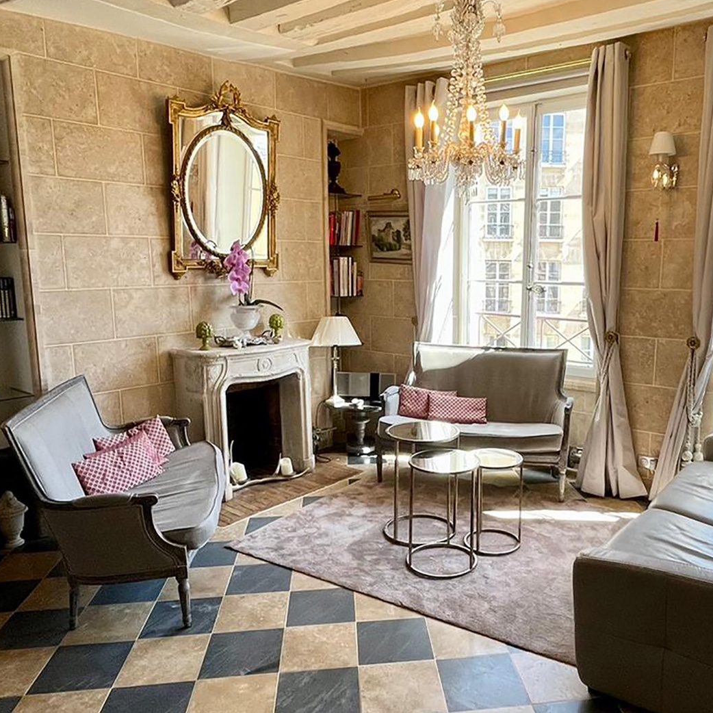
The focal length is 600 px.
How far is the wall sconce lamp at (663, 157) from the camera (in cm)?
374.6
